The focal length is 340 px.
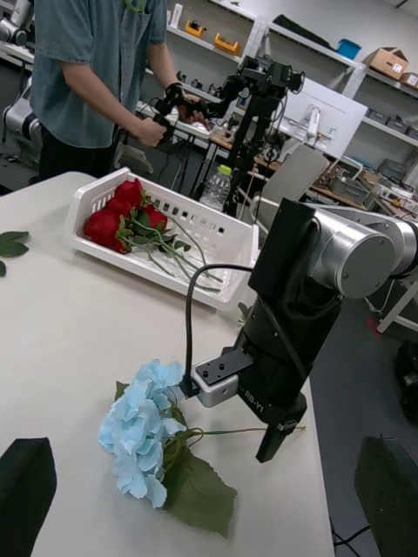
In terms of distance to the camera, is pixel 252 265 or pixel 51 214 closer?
pixel 252 265

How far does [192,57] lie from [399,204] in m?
3.864

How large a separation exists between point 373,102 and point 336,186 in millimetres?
3100

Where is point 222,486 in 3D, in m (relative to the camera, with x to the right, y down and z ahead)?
(0.017, 0.236, 0.383)

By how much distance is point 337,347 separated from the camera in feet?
7.358

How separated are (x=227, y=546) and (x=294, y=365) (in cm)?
20.1

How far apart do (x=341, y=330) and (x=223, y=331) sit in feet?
6.741

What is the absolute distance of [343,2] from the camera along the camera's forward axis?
4.534 metres

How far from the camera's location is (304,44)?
4.829 meters

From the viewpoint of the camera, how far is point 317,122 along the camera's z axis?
100.28 inches

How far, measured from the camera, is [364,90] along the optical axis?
4.903 metres

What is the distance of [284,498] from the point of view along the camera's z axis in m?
0.417

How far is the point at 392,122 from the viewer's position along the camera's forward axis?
4.936m

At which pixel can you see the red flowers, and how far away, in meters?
(121,214), 0.716 meters

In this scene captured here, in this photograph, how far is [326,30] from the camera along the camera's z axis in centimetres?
471.6

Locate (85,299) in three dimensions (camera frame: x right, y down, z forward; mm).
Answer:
(-205, 36, 576)

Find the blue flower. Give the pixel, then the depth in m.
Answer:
(144, 426), 0.334 m

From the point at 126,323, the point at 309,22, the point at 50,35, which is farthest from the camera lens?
the point at 309,22

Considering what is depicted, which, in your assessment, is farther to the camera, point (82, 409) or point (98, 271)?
point (98, 271)
